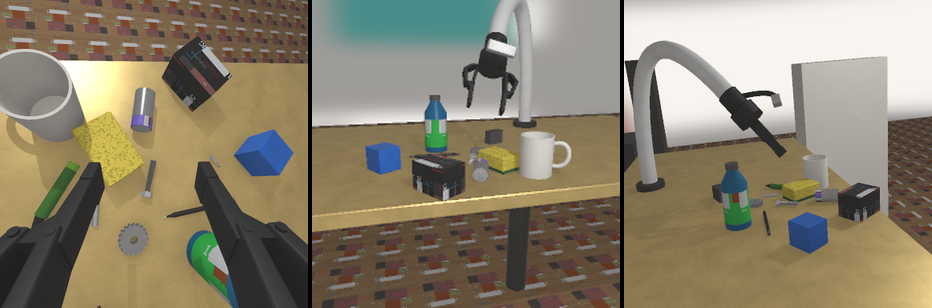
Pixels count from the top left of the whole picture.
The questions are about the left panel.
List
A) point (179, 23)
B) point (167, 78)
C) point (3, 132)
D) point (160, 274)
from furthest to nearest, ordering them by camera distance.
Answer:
1. point (179, 23)
2. point (167, 78)
3. point (160, 274)
4. point (3, 132)

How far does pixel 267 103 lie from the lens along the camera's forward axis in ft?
1.167

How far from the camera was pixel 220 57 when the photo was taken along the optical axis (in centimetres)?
133.2

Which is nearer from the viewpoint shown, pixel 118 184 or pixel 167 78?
pixel 118 184

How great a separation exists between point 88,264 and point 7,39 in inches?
50.74

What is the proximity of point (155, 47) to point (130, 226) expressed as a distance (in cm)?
129.0

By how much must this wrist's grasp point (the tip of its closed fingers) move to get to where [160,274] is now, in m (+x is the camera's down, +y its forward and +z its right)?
(0.161, 0.114, 0.012)

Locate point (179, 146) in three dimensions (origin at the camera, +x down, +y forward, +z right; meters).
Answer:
(-0.014, 0.280, 0.043)

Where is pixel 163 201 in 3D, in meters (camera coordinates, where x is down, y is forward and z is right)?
(0.076, 0.257, 0.015)

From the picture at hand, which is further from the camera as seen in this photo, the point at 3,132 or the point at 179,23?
the point at 179,23

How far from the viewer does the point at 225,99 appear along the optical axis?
326 mm

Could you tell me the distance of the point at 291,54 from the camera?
1.597 metres

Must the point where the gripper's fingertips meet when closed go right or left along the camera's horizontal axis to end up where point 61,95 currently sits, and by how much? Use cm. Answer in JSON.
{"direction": "left", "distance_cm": 13.1}

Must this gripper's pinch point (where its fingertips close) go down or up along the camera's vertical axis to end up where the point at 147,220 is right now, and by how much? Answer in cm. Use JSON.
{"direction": "down", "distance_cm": 8.5}

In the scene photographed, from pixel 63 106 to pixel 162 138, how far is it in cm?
15.7

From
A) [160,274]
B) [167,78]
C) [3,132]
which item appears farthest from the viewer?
[167,78]

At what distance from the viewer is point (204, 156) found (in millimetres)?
291

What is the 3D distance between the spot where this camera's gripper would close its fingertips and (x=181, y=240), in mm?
183

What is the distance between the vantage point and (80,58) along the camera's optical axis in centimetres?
101.0

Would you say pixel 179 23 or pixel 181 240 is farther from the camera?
pixel 179 23

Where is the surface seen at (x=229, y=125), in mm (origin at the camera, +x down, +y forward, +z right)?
(-57, 318, 150)

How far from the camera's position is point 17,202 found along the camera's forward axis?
0.205m

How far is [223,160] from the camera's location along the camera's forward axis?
30.1 cm

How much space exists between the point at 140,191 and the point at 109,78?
190 millimetres

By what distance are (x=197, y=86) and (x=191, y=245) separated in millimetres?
244

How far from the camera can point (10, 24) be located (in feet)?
3.050

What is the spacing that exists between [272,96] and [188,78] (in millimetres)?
243
